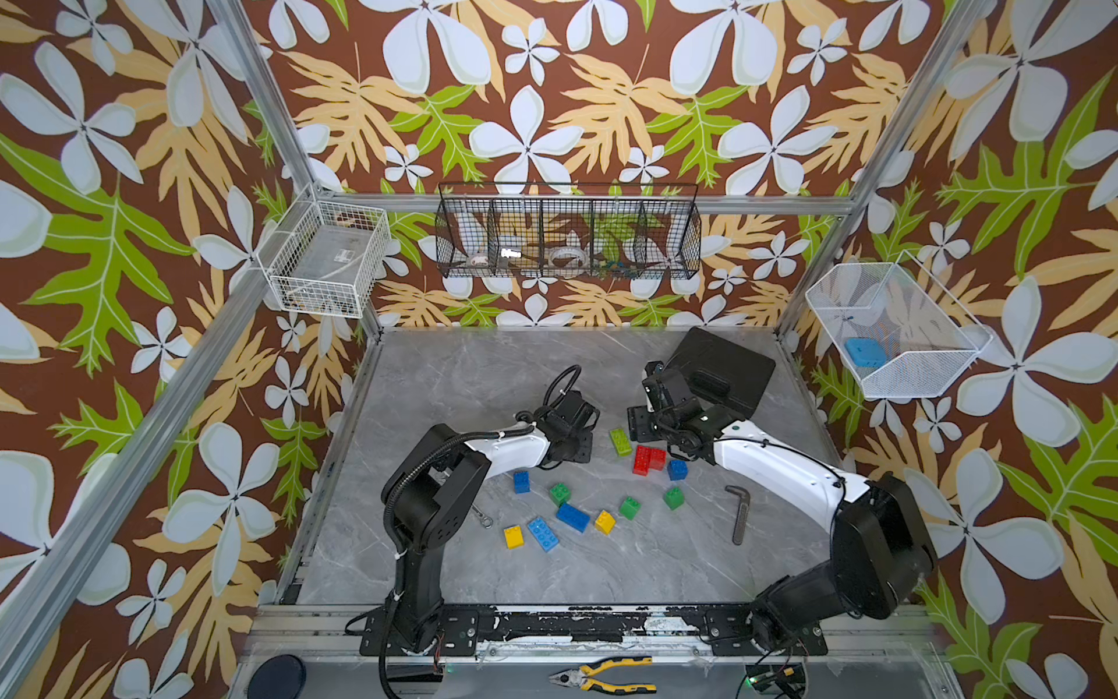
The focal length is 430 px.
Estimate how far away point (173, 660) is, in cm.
59.8
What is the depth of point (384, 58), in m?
0.75
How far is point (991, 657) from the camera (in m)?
0.65
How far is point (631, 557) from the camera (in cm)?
84.2
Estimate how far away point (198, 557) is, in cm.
64.7
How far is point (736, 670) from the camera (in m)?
0.72
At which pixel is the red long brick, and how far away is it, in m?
(646, 459), 0.949 m
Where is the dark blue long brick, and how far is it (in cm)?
(579, 519), 87.7 cm
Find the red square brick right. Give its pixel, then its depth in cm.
(657, 458), 93.9 cm
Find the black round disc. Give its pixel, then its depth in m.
(280, 677), 0.695 m
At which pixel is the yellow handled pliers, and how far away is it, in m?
(583, 675), 0.706 m
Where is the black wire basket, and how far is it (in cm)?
(600, 230), 97.8 cm
